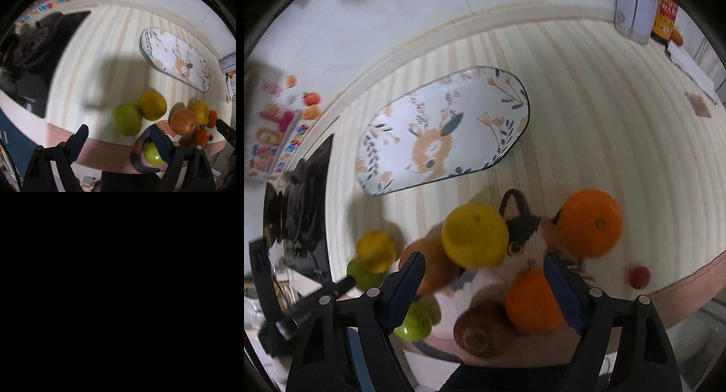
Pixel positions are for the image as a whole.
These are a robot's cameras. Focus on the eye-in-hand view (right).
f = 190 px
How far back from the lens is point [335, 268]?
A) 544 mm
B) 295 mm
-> B) 295 mm
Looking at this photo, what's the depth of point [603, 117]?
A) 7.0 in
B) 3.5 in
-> A) 7.0 in
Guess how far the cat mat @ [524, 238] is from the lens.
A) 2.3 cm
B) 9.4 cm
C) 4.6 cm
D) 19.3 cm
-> D) 19.3 cm
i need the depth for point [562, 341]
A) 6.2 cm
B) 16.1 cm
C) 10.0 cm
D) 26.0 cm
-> B) 16.1 cm
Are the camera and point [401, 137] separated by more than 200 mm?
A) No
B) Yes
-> B) Yes
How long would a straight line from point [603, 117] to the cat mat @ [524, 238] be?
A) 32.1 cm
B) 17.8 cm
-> B) 17.8 cm
